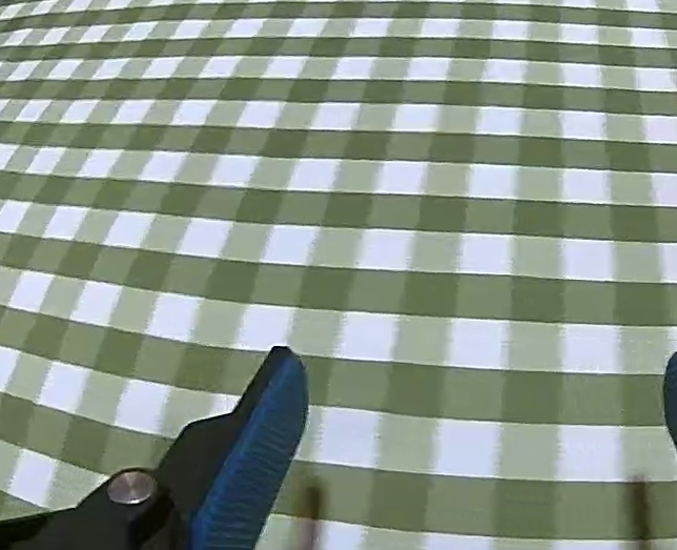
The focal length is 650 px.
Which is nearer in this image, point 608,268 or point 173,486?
point 173,486

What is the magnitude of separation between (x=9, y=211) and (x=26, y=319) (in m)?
0.054

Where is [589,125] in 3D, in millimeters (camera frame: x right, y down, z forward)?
(84, -50, 203)

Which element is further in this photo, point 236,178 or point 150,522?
point 236,178

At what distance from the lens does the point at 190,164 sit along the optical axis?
0.223 m

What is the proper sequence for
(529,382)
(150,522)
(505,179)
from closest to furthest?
(150,522) < (529,382) < (505,179)

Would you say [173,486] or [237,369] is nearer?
[173,486]

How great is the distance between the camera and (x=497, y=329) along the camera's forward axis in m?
0.165

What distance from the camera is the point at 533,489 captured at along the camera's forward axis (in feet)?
0.455

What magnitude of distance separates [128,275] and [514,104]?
0.141 metres

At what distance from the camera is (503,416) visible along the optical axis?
0.494ft

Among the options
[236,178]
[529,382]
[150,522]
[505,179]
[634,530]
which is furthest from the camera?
[236,178]

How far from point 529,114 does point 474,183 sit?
1.50 inches

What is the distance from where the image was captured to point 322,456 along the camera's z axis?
0.154 meters

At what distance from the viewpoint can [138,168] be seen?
8.89 inches

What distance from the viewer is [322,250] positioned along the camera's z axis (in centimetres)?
19.0

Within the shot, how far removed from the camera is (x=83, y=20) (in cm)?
30.5

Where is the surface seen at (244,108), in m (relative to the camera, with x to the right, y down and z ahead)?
(-0.037, -0.061, 0.237)

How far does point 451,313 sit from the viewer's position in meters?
0.170

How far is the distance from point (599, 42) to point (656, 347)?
5.42 inches

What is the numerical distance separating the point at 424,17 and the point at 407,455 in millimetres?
185

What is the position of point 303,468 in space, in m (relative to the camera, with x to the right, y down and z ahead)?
(-0.010, 0.047, 0.153)

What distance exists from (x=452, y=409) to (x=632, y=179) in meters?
0.094
